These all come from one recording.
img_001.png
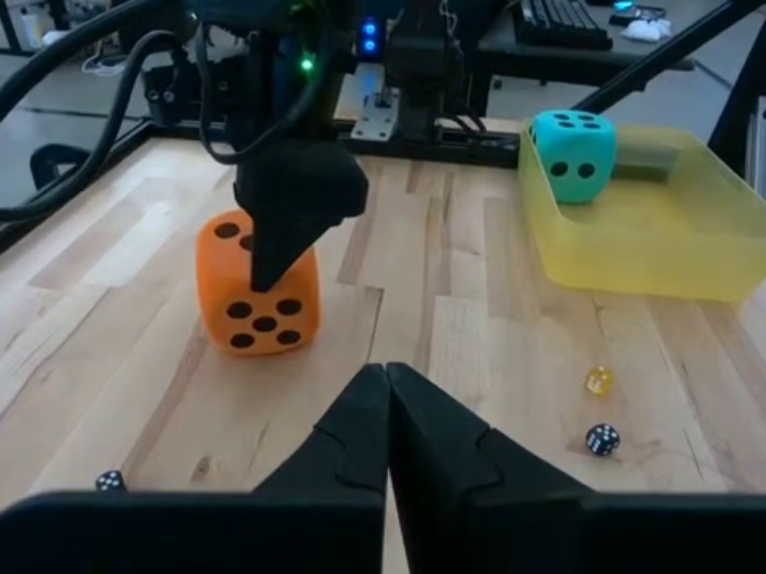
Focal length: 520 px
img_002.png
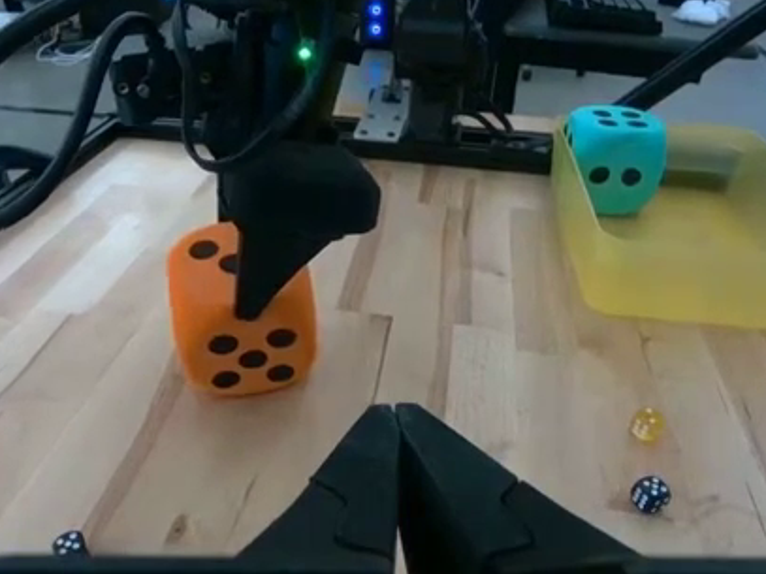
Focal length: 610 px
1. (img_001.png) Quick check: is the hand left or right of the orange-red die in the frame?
right
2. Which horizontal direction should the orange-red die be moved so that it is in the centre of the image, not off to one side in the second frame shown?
right
